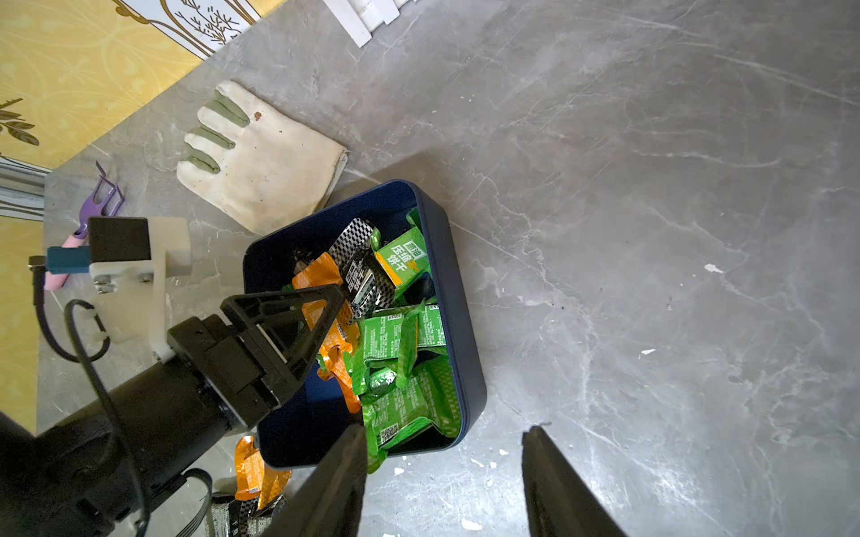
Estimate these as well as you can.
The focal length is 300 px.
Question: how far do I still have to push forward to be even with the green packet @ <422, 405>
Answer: Something like 9.2 cm.

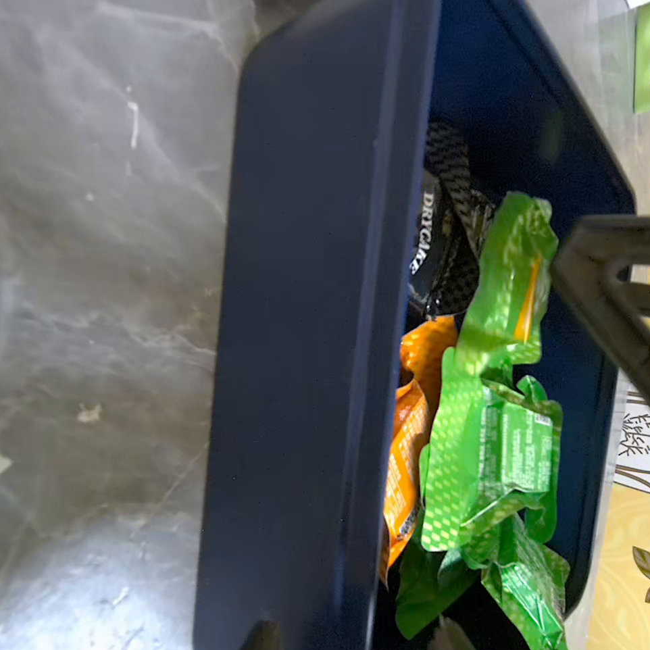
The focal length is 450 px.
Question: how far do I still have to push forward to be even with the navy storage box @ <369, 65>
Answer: Something like 4.2 cm.

